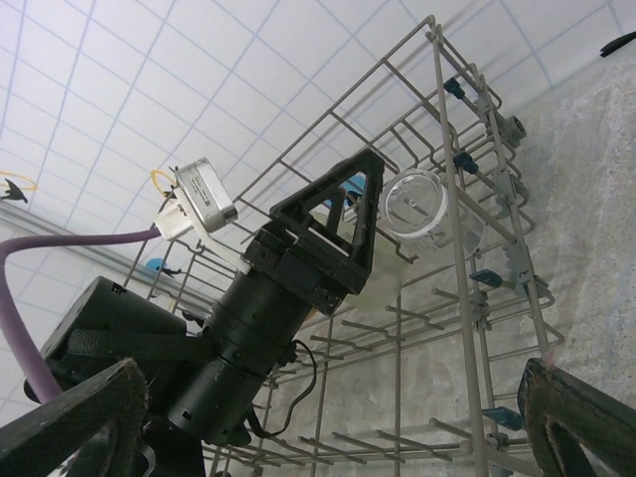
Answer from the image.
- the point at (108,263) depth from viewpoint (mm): 900
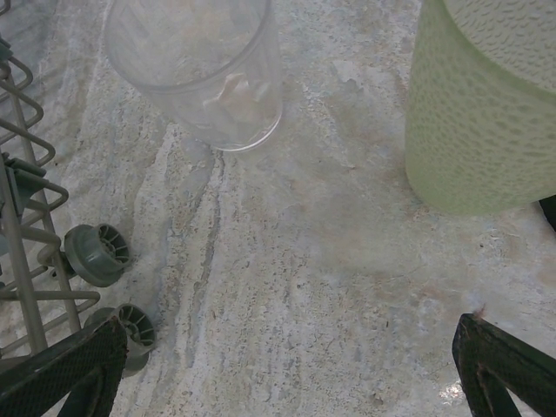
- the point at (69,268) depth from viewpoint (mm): 171
